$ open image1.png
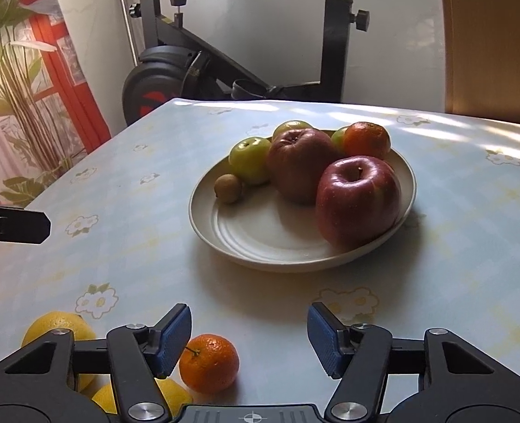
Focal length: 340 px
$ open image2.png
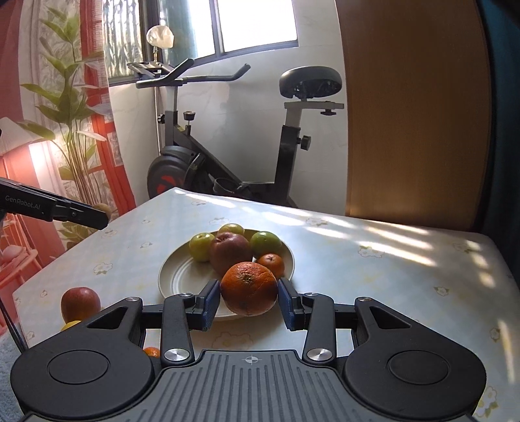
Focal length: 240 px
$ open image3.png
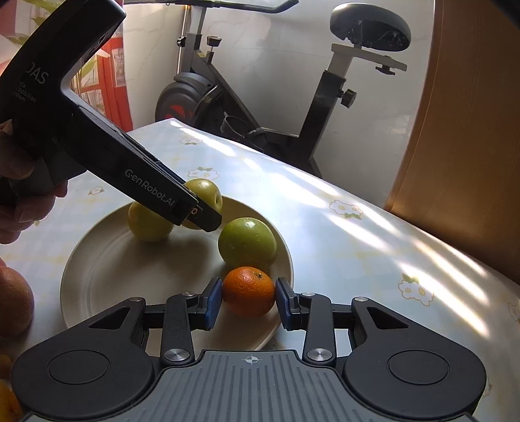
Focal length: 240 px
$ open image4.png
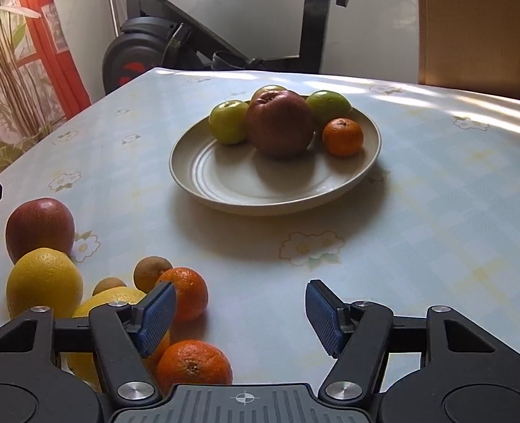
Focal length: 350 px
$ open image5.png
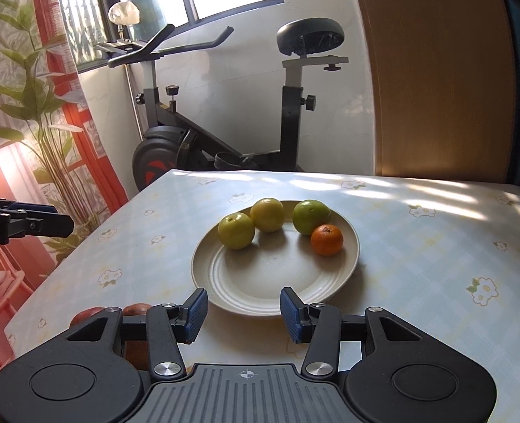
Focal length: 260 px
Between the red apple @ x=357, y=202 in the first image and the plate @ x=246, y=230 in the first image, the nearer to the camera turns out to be the red apple.
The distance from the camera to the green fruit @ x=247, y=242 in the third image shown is seven inches.
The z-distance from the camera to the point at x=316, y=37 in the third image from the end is twenty-eight inches.
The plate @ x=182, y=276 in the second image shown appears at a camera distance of fourteen inches.
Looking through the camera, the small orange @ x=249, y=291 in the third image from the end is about five inches away.
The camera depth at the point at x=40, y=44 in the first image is twenty-seven inches.
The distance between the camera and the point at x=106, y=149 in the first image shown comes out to twenty-one inches.
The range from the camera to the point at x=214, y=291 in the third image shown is five inches.
